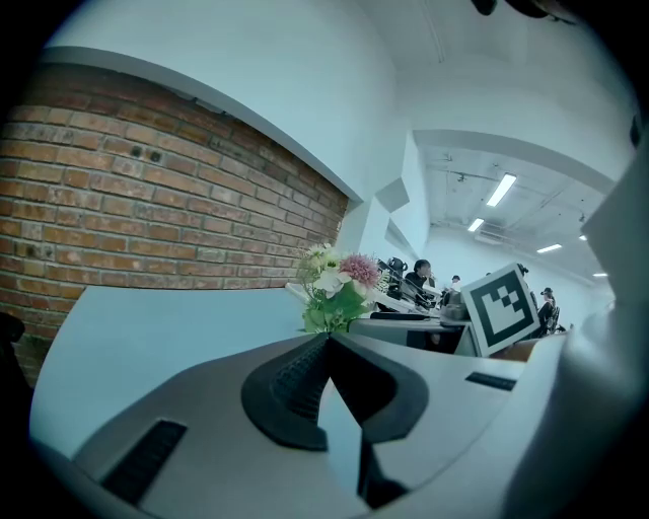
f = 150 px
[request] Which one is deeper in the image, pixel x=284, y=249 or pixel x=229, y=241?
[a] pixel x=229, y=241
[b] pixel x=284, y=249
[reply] [b] pixel x=284, y=249
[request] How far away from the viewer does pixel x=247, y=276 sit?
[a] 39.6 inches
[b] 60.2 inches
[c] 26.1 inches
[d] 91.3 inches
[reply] [c] 26.1 inches
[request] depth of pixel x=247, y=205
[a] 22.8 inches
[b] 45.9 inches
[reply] [a] 22.8 inches
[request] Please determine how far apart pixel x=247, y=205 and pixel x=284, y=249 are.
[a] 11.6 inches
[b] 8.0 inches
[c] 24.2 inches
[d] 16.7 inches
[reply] [a] 11.6 inches
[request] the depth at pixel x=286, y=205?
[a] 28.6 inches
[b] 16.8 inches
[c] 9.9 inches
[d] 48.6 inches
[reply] [a] 28.6 inches
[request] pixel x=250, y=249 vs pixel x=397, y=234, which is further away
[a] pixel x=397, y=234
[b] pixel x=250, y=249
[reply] [a] pixel x=397, y=234
